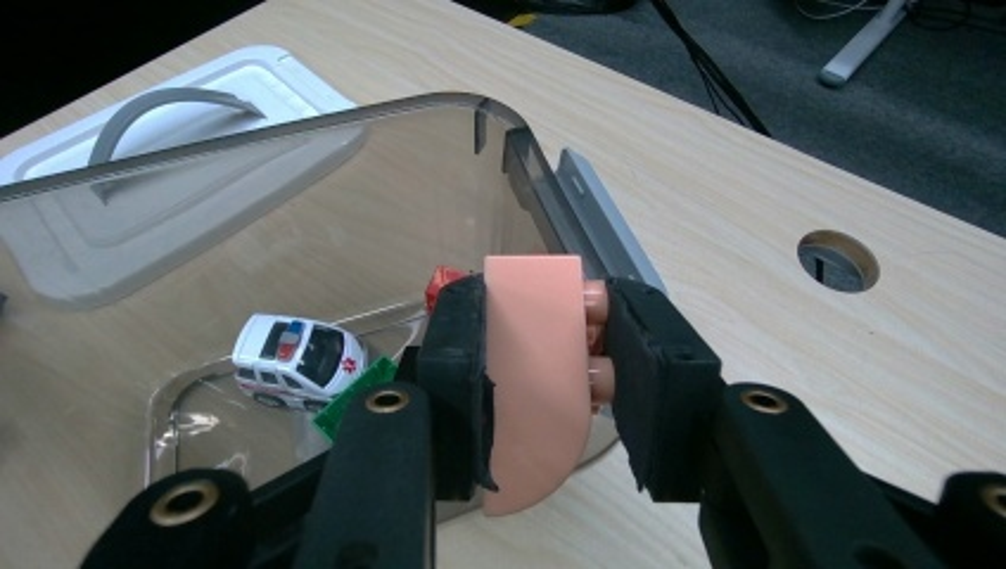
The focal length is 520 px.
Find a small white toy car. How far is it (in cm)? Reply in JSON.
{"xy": [297, 359], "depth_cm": 25.0}
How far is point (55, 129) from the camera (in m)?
0.398
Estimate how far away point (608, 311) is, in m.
0.105
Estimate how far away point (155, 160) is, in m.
0.199
